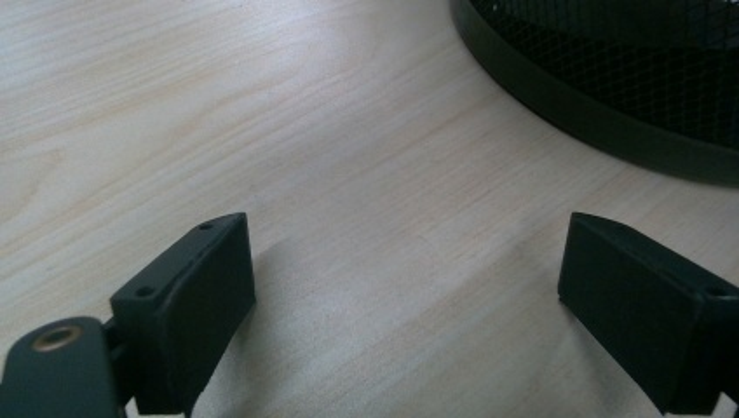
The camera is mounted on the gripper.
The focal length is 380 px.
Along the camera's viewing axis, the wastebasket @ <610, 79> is 0.150 metres out.
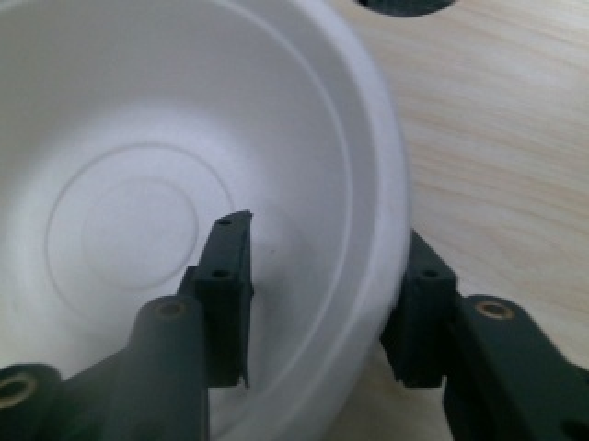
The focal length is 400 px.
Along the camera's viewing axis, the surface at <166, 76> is 0.120 metres out.
